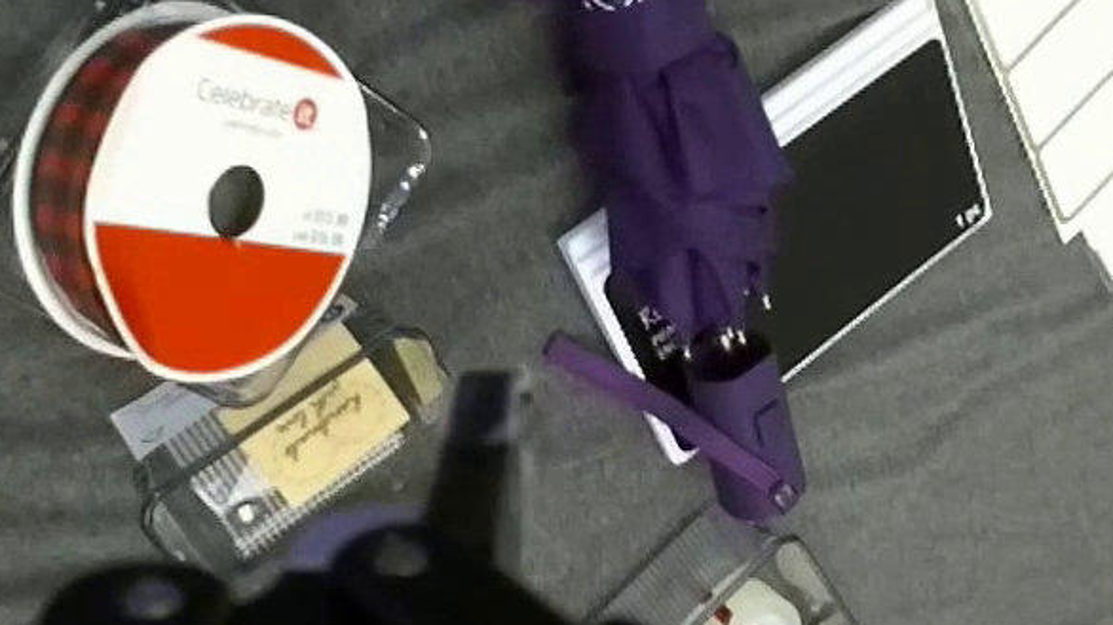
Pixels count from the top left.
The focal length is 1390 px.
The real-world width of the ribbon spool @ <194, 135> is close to 9.5 centimetres.
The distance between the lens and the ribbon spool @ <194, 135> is 35.0 centimetres.
